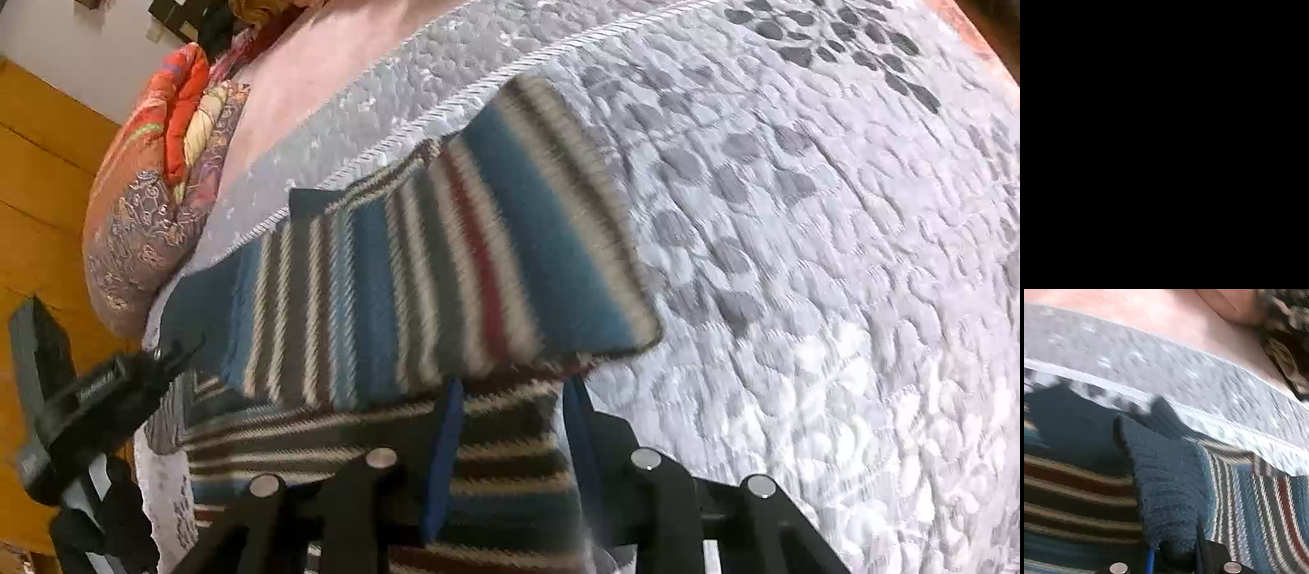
Checking: how far is the sweater sleeve near [1171, 488] from my camera right now?
A. 46 mm B. 126 mm C. 209 mm D. 77 mm
=> B. 126 mm
Which object, the point at [1029, 493] or the point at [1119, 568], has more distance to the camera?
A. the point at [1029, 493] B. the point at [1119, 568]
=> A. the point at [1029, 493]
Depth-wise, how much farther is the point at [1125, 334] than the point at [1197, 502]?
A. 141 mm B. 232 mm
=> B. 232 mm
What is the distance between the point at [1119, 568] and the sweater sleeve near [1171, 488], measured point to point?
A. 39 mm B. 61 mm
=> B. 61 mm
How far away does the point at [1140, 348] sit from the point where this was shot?
A. 354 mm B. 695 mm C. 496 mm
=> A. 354 mm
